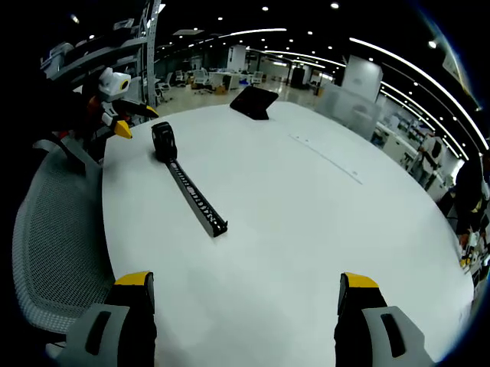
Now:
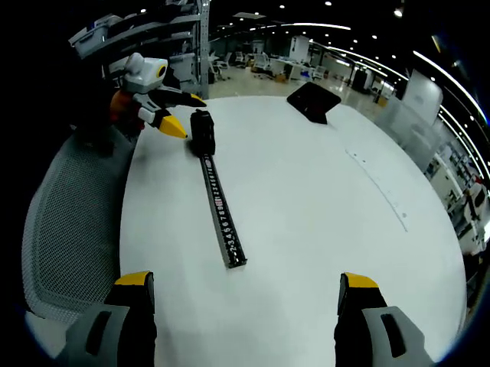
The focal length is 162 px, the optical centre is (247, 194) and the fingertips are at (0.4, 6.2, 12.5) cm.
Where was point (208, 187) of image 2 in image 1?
[179, 183]
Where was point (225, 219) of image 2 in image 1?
[201, 202]
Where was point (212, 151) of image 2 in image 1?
[175, 156]
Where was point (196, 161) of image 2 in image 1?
[163, 166]
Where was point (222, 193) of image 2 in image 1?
[192, 183]
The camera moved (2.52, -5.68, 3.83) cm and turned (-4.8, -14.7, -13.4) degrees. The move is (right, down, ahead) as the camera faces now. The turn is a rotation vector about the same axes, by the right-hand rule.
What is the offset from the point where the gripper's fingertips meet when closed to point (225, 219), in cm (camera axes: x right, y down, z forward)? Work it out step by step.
In image 1: (201, 202)
Lens distortion: small
Corrected for the turn = (201, 202) rotated by (4.8, 14.7, 13.4) degrees = (244, 183)
Parallax in y = 183 − 219 = -36 px
Pixels from centre = 183 − 194 = -11 px
Depth = (focal length × move down − pixels from centre × move ahead) ÷ parallax = (162 × (-5.68) − (-11) × 3.83) ÷ (-36) = (-920.16 − (-42.13)) ÷ (-36) = -878.03 ÷ (-36) = 24.4 cm
Right of the camera = (x − centre x) × depth ÷ focal length = (225 − 247) × 24.4 ÷ 162 = -3.3 cm
Down from the camera = (y − centre y) × depth ÷ focal length = (219 − 194) × 24.4 ÷ 162 = 3.8 cm
From the fingertips = (right, down, depth) − fingertips = (-3.3, 3.8, 24.4) − (0.4, 6.2, 12.5) = (-3.7, -2.4, 11.9) cm
Would closing now pinch that exact spot? no
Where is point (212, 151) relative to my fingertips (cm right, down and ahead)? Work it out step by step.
In image 1: (175, 156)
Lens distortion: too large to triangulate
Estimated depth ≈ 32.9 cm
Right of the camera ≈ -7.5 cm
Down from the camera ≈ -9.0 cm
From the fingertips = (right, down, depth) − fingertips = (-7.5, -9.0, 32.9) − (0.4, 6.2, 12.5) = (-7.9, -15.2, 20.4) cm
Would closing now pinch that exact spot? no
